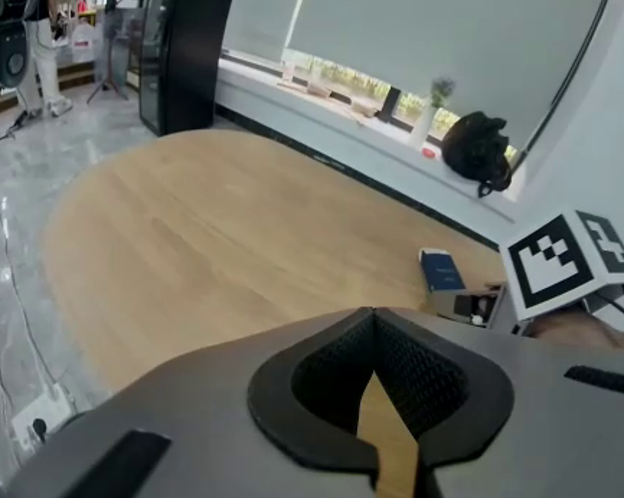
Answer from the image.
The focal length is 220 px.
Q1. Now determine: the spot at pixel x=299, y=62 or the spot at pixel x=363, y=43, which is farther from the camera?
A1. the spot at pixel x=299, y=62

Q2. Depth to the spot at pixel x=434, y=256, please. No need to be exact.
A2. 12 inches

Q3. What's the depth to the spot at pixel x=283, y=314? No need to be exact.
A3. 9 inches

Q4. what is distance of the spot at pixel x=362, y=192 to the camera
No need to be exact.
A4. 17 inches

Q5. I'd like the distance from the camera to the spot at pixel x=193, y=210. No need to be exact.
A5. 12 inches

Q6. I'd like the distance from the camera to the spot at pixel x=407, y=153. No need to be exact.
A6. 39 inches

